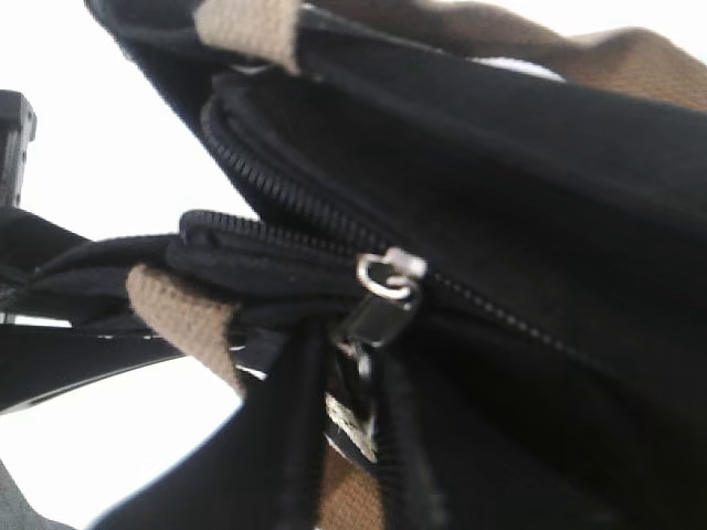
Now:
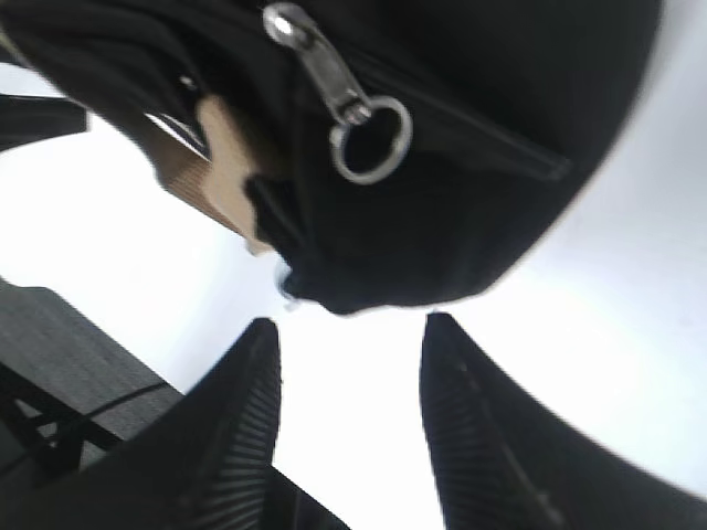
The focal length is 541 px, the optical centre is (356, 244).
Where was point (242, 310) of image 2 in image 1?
out of view
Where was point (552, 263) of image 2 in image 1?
out of view
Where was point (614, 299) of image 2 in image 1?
out of view
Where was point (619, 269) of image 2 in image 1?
out of view
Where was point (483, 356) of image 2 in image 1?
on the gripper
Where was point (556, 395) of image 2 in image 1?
out of view
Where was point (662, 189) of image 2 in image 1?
out of view
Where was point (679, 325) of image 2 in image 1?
out of view
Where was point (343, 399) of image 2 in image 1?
out of view
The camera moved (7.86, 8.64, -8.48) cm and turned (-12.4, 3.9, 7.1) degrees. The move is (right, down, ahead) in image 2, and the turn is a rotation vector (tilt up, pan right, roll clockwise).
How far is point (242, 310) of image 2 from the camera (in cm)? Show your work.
Match in image 1: out of view, so can't triangulate
Depth ≈ 38.7 cm
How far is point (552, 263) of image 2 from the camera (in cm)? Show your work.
Match in image 1: out of view, so can't triangulate
Depth ≈ 28.5 cm
